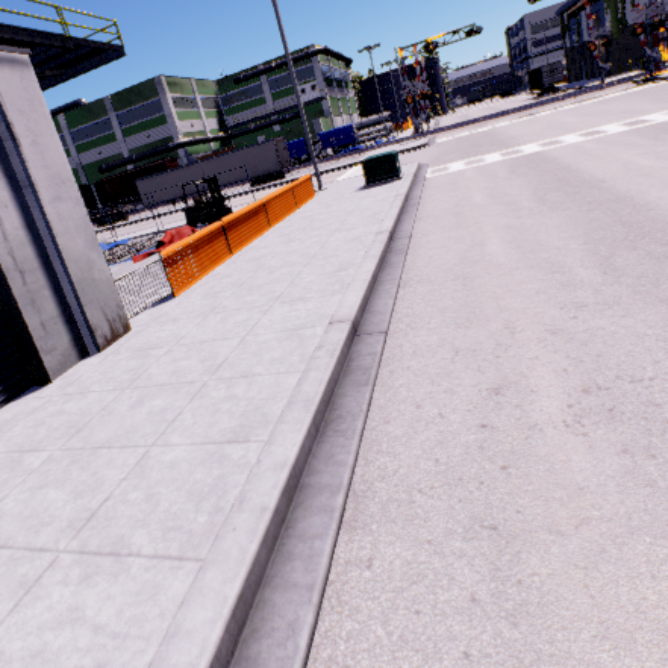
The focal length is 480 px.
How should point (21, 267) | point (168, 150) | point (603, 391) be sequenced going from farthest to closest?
point (168, 150) > point (21, 267) > point (603, 391)

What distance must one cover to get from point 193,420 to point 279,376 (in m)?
1.06

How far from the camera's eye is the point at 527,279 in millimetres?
7137

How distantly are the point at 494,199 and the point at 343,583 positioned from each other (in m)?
11.4

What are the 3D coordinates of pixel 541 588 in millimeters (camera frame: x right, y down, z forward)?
(1101, 1363, 2979)

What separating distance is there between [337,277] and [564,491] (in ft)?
18.2

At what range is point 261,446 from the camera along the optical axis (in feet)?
14.1

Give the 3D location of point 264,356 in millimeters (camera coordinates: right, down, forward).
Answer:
(-902, 261, 6073)

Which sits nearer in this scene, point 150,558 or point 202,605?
point 202,605

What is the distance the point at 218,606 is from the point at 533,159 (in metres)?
17.5

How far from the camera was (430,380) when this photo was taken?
521cm

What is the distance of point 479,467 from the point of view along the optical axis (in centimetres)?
393

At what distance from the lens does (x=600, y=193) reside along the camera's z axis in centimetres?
1057

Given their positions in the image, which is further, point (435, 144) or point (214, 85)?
point (214, 85)

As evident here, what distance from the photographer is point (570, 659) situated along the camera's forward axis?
263 centimetres

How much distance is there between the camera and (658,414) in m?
4.07

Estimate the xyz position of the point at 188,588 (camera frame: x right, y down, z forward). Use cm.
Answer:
(-91, 155, 307)

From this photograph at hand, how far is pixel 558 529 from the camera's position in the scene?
3.30 m

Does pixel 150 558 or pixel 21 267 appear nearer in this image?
pixel 150 558

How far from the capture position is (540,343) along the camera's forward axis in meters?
5.43

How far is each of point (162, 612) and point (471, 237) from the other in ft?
28.3

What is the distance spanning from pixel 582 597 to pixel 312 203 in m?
17.7

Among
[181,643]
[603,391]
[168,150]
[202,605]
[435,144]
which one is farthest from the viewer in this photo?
[168,150]
